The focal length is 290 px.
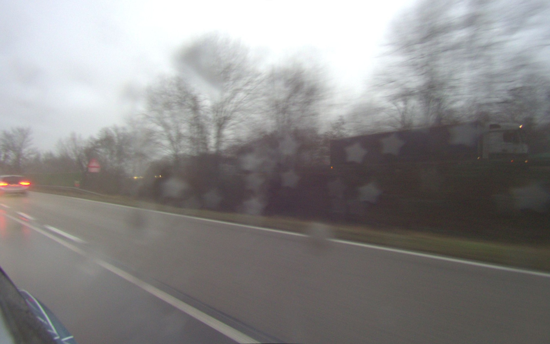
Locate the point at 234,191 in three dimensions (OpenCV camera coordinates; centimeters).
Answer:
(-184, 102, 1453)

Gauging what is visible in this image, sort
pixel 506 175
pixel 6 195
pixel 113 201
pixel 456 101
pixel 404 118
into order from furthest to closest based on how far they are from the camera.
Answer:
pixel 6 195 > pixel 113 201 > pixel 404 118 > pixel 456 101 > pixel 506 175

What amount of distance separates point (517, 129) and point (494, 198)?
3481 millimetres

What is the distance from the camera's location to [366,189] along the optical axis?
10.6 meters

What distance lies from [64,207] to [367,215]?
44.8ft

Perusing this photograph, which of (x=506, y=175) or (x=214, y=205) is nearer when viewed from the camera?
(x=506, y=175)

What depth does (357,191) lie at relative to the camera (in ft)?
35.4

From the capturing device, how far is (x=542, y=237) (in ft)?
23.0

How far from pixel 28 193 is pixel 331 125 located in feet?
71.1

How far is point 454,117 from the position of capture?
979 cm

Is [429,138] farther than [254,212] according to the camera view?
No

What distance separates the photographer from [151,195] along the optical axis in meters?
20.7

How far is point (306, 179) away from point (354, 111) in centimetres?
385

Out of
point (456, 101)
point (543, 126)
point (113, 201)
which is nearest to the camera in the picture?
point (543, 126)

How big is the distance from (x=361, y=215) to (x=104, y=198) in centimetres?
1574

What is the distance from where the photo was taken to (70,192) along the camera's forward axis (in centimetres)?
2510

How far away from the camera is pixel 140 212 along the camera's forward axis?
37.8ft

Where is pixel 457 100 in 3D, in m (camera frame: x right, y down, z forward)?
(7.19, -2.64, 11.01)

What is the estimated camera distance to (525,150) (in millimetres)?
7793

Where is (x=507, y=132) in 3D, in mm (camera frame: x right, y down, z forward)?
(6856, -1075, 8264)

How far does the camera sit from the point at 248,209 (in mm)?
13609

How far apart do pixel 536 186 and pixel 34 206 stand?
65.9ft

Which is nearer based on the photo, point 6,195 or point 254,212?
point 254,212
